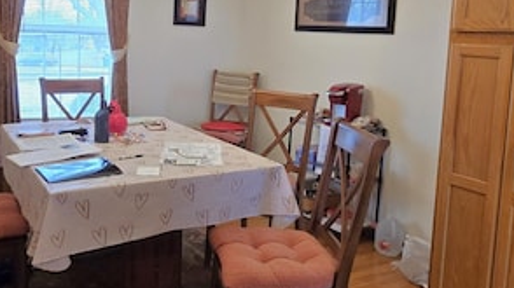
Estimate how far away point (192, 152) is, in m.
2.366
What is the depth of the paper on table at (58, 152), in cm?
225.0
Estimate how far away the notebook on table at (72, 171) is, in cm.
205.1
